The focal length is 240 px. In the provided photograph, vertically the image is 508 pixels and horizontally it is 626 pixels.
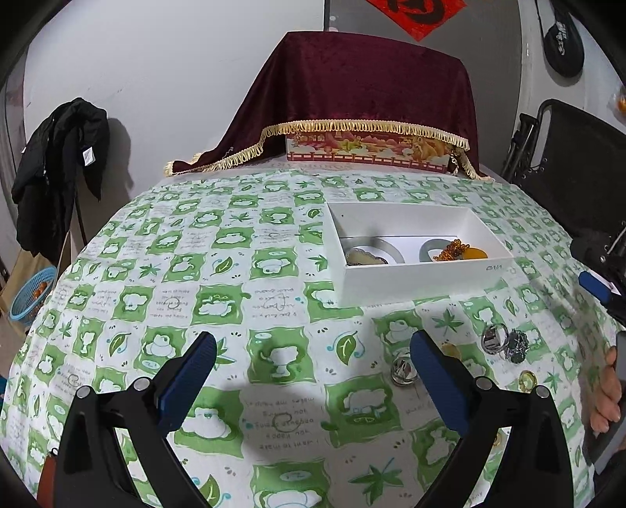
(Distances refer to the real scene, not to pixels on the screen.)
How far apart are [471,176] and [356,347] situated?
0.593m

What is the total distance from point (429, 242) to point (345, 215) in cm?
10.1

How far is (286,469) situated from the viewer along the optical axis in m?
0.099

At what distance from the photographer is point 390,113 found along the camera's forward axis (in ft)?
1.395

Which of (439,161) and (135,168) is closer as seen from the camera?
(439,161)

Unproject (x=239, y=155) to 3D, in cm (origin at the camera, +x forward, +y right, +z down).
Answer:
(46.8, -16.2, -24.0)

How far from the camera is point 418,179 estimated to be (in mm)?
435

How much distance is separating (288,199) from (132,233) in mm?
235

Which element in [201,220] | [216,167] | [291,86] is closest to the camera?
[201,220]

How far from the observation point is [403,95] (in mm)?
397

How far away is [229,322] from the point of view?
0.174 m

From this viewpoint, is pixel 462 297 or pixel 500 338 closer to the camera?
pixel 500 338

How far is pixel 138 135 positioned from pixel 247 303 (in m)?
0.877

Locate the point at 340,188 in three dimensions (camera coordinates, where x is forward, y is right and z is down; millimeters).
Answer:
(368, 42, -123)

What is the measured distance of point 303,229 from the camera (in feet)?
0.907

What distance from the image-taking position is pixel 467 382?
0.066 metres

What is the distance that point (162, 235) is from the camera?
26.4 cm
